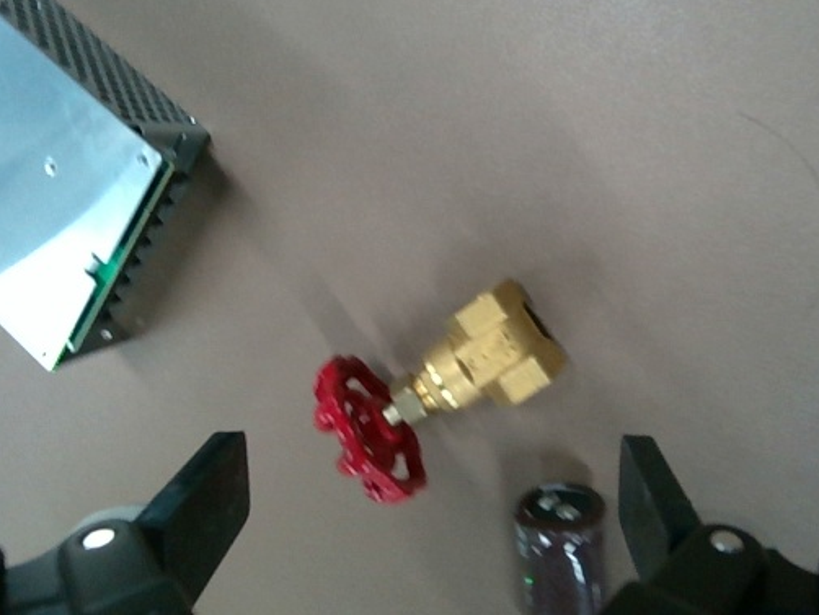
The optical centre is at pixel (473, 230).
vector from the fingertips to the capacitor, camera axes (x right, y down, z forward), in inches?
[1.4, 1.5, 1.2]
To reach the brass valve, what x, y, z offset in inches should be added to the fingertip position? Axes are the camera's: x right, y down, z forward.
[0.0, -0.4, 1.3]
